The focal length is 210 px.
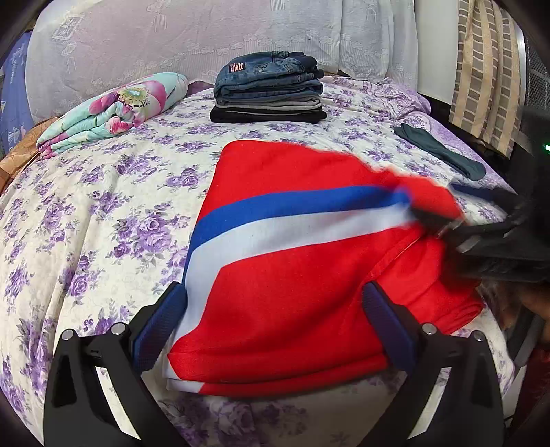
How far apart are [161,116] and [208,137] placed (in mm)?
251

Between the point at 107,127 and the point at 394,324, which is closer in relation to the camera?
the point at 394,324

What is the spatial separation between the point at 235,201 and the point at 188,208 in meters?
0.083

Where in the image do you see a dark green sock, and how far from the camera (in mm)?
[443, 151], 374 mm

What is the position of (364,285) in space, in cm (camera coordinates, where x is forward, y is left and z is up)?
(10.0, -4.8, -3.1)

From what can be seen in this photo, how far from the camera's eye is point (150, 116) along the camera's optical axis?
40.1 cm

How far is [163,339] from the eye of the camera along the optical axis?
7.6 cm

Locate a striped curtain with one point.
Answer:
(485,69)

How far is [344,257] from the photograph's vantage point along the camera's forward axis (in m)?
0.106

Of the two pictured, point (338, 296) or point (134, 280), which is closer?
point (338, 296)

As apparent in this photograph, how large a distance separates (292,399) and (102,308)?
0.131m

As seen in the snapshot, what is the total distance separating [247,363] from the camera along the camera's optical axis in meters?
0.072

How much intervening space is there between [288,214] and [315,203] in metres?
0.018

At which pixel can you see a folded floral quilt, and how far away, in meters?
(113, 110), 0.323 meters

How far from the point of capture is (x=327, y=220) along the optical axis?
11.8 centimetres

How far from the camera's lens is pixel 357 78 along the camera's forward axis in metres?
0.655

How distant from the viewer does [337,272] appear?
3.93 inches

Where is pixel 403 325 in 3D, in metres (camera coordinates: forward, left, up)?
(0.066, -0.052, -0.040)

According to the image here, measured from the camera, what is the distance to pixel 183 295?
10.1cm

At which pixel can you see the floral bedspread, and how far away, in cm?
[103, 213], 17.3 cm

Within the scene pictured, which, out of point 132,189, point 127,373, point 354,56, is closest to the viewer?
point 127,373
